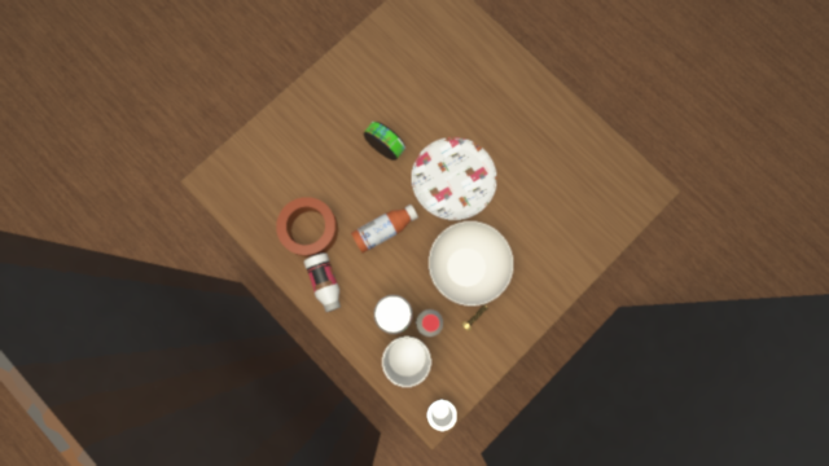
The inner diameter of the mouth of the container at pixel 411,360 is 81 mm.
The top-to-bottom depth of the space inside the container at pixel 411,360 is 103 mm.
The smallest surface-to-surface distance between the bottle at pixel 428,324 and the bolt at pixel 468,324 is 39 mm.
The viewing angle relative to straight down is 10°.
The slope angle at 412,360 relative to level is 0°.
